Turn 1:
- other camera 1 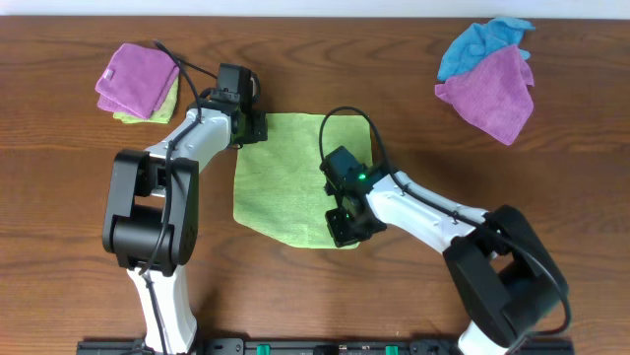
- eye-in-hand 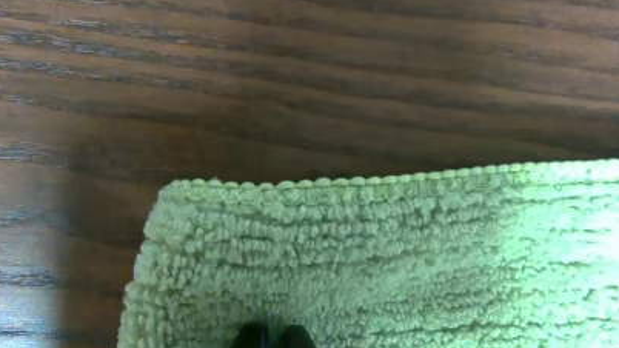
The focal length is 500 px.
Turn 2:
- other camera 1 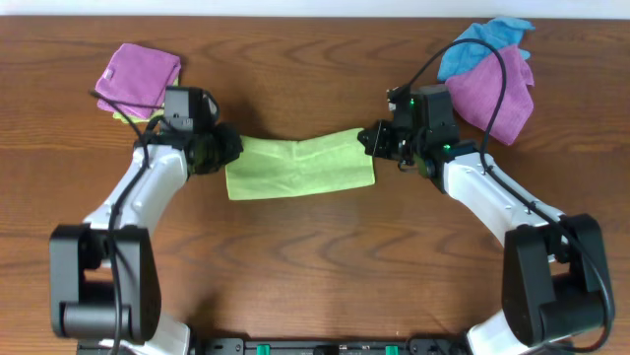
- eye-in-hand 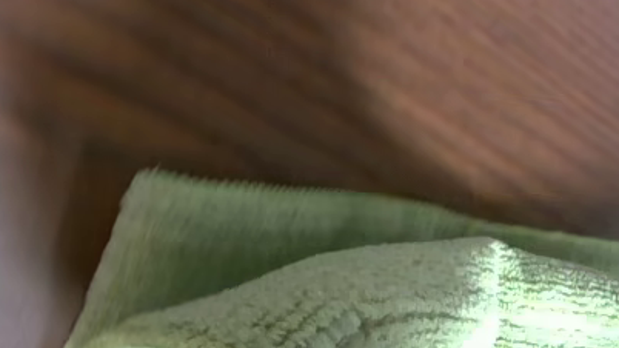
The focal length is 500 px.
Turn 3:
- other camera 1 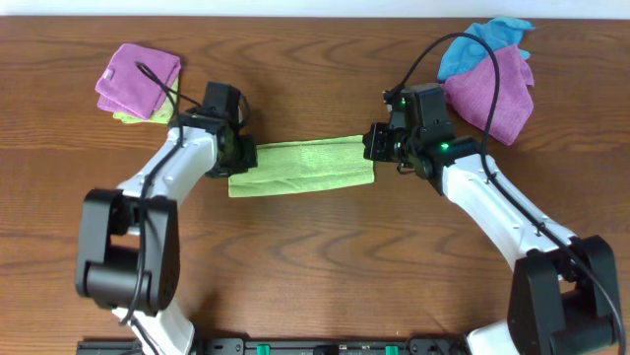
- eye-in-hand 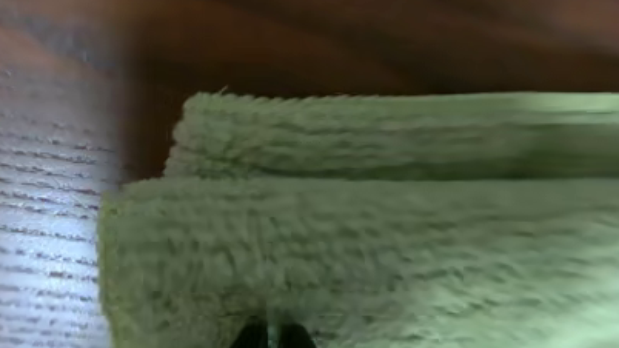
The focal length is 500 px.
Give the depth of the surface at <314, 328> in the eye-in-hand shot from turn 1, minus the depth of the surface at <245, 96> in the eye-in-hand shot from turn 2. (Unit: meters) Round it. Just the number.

-0.06

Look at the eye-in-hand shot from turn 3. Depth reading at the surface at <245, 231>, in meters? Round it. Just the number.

0.09

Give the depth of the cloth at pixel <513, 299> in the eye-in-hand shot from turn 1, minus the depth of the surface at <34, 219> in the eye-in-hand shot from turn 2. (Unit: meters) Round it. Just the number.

-0.03

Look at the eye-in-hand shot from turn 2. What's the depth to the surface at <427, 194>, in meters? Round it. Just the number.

0.21

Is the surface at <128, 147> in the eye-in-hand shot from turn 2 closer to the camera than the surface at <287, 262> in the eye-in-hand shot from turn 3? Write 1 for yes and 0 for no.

0

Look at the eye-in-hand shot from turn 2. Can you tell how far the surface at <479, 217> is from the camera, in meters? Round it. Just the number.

0.23

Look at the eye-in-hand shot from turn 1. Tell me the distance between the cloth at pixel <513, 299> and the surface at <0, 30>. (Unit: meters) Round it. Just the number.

0.11

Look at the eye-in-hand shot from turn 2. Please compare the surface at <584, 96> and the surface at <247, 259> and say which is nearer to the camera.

surface at <247, 259>

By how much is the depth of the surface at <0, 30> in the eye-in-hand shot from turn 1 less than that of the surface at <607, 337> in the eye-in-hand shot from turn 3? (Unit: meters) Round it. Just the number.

0.03

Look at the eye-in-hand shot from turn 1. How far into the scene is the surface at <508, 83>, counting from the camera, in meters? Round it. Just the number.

0.11

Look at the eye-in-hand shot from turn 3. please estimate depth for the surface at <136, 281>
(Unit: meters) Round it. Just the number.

0.09

